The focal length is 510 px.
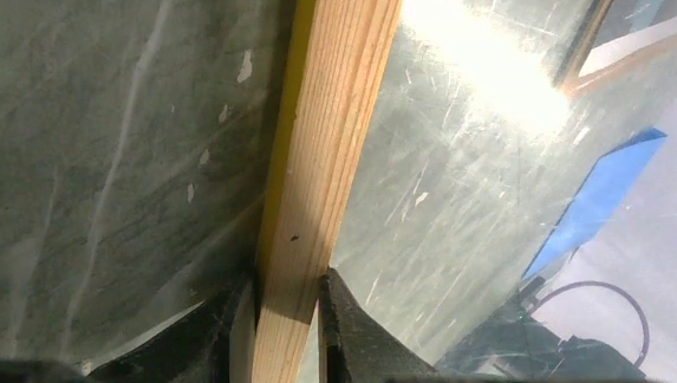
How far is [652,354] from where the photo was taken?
0.807 metres

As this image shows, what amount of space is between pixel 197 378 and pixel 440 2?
12.1 cm

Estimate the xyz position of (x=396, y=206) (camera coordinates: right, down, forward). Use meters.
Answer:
(0.023, 0.006, 0.206)

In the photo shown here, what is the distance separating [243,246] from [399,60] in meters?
0.069

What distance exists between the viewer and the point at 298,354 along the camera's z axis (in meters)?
0.154

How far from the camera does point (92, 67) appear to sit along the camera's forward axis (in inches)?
3.21

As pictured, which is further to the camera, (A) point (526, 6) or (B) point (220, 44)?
(A) point (526, 6)

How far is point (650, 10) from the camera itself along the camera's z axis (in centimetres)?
30.0

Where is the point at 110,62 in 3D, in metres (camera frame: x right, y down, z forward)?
(-0.038, -0.021, 0.083)

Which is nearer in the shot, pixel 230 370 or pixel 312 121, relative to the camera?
pixel 230 370

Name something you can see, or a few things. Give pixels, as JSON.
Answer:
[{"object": "glare-streaked clear pane", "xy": [449, 200]}, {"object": "blue sheet", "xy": [597, 194]}]

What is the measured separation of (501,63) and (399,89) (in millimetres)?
66

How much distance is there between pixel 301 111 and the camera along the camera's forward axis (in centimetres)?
11.0

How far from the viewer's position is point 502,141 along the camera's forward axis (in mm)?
258

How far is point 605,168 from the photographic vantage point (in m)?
0.542

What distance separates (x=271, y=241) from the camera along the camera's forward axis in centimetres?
12.9

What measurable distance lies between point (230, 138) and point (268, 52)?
0.068 feet

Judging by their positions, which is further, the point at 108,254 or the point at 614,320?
the point at 614,320
